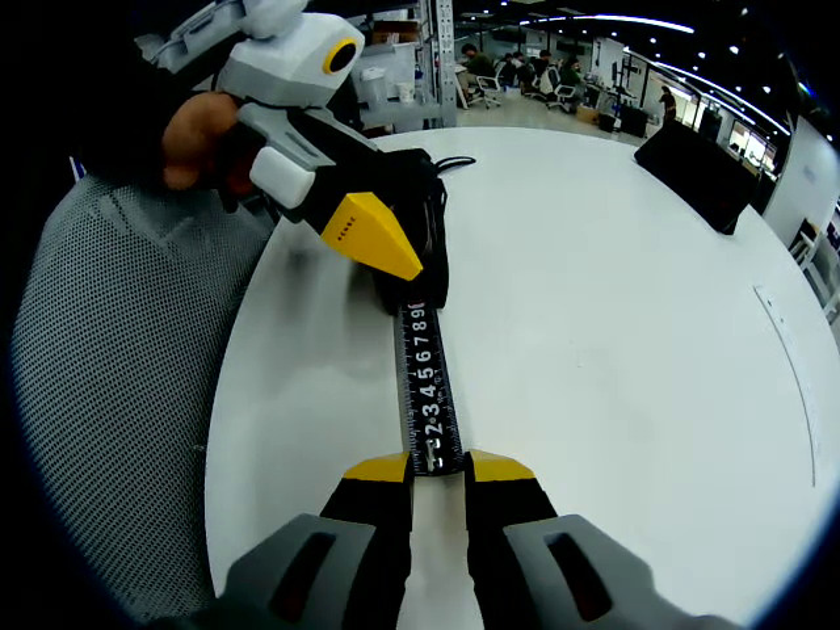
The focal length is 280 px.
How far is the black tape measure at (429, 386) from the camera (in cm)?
13.2
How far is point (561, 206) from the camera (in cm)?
24.8
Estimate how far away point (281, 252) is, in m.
0.235
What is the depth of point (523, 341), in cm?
16.2
